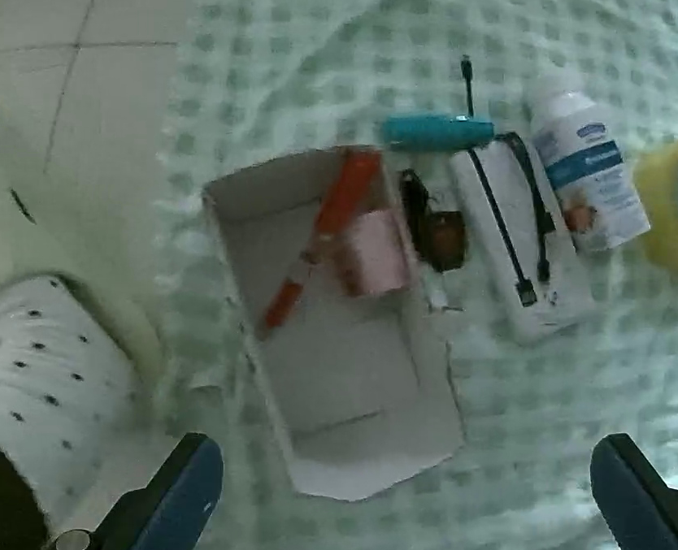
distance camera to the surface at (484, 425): 32.8cm
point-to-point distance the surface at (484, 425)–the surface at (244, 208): 21.5cm
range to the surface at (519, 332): 32.5cm
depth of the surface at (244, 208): 28.7cm
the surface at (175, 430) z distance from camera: 30.9cm
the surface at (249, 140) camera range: 32.0cm
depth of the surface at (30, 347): 20.3cm
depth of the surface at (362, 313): 32.1cm
